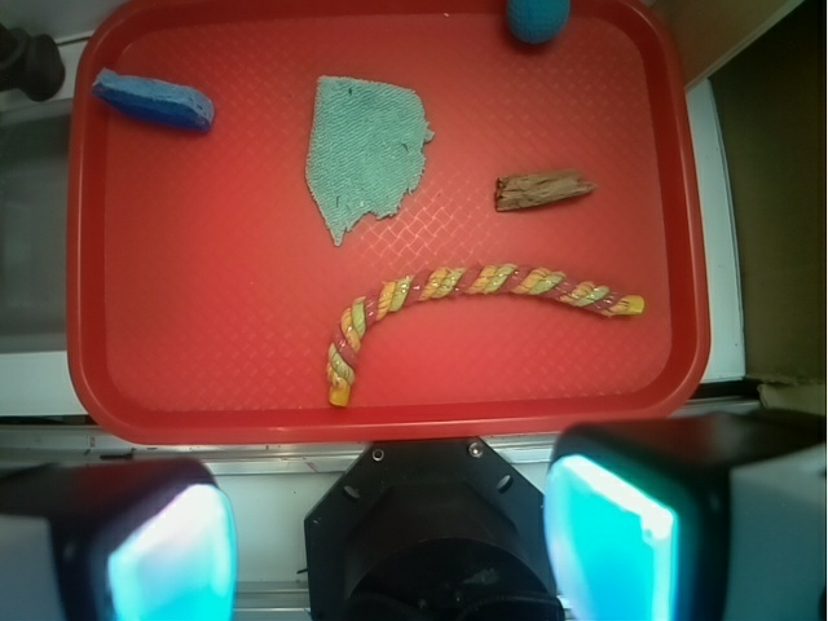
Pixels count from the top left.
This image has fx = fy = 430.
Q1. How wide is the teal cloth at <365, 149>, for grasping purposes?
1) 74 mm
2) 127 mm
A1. 1

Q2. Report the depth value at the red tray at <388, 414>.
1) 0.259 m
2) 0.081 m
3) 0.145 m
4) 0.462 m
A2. 1

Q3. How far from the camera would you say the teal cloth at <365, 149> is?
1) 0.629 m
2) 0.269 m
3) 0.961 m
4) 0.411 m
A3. 2

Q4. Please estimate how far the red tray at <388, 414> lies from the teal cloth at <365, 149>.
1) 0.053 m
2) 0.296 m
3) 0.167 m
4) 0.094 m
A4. 3

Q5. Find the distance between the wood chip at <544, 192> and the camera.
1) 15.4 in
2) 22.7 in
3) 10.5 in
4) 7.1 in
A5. 3

